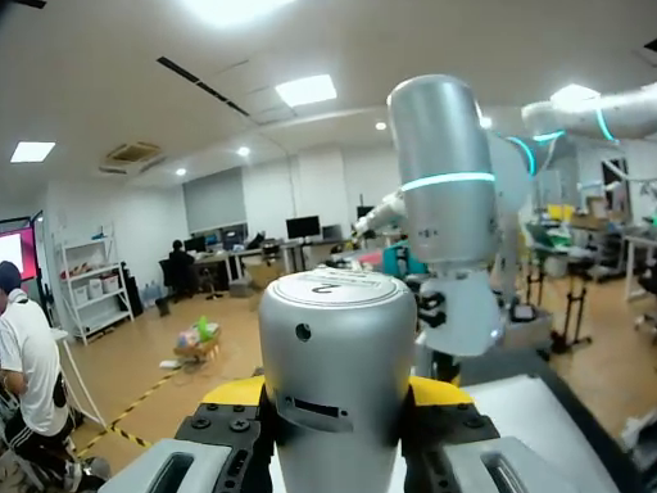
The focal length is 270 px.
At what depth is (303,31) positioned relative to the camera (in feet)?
5.470

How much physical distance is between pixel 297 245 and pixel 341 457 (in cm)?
470.1

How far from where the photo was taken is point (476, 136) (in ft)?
0.705

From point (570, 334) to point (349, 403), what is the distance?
7.994 feet

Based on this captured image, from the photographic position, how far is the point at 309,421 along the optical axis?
6.9 centimetres

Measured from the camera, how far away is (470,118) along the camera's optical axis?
0.696ft

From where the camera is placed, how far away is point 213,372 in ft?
6.573

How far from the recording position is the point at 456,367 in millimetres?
305

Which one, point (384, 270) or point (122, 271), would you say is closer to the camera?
point (384, 270)

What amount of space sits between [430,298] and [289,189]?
16.880ft

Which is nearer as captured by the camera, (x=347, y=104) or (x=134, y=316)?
(x=347, y=104)

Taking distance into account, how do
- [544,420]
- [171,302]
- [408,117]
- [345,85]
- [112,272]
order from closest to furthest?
[408,117] → [544,420] → [345,85] → [112,272] → [171,302]

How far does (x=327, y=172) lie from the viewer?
4962 millimetres

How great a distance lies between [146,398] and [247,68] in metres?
2.979

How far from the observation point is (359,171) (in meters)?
4.926

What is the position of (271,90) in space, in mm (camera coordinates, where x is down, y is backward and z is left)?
(-1740, -2629, 650)

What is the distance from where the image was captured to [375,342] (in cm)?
6.7

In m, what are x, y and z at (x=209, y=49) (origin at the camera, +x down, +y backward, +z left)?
(-1.607, -1.619, 0.978)

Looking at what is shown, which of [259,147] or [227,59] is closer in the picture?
[227,59]

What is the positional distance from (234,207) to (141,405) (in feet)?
14.448

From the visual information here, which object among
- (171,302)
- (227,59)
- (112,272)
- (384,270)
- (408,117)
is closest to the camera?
(408,117)

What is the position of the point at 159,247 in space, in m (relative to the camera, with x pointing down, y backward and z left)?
(-0.035, -4.857, 3.495)

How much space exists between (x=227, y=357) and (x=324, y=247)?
3009 mm
